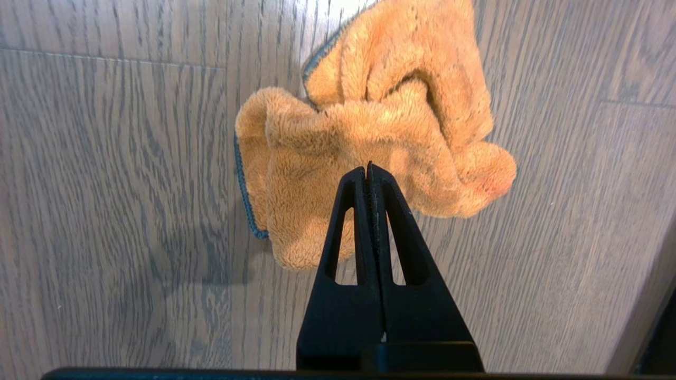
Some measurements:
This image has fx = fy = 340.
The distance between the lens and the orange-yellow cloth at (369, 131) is 17.6 cm.
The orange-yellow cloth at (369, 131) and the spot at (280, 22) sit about 9.6 cm from each other.
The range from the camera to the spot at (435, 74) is 18.8 cm.
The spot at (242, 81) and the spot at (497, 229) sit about 21.4 cm from each other.
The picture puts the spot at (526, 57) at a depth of 21.7 cm.
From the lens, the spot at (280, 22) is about 21.0 cm away.
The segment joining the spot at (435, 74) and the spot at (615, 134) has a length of 15.6 cm.
